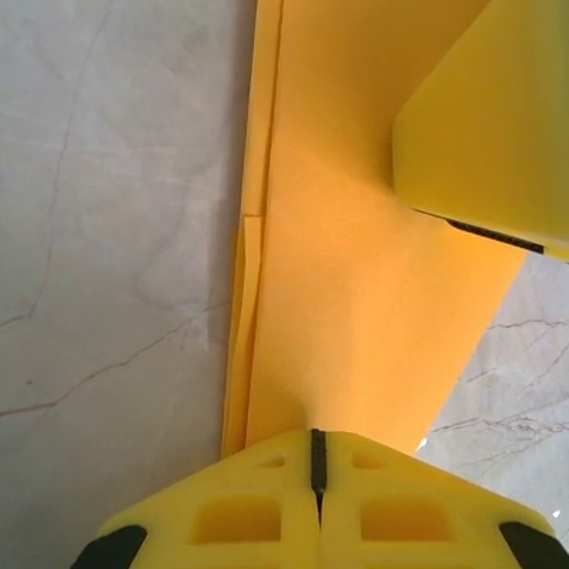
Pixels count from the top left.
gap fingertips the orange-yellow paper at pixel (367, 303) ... 1.1 in
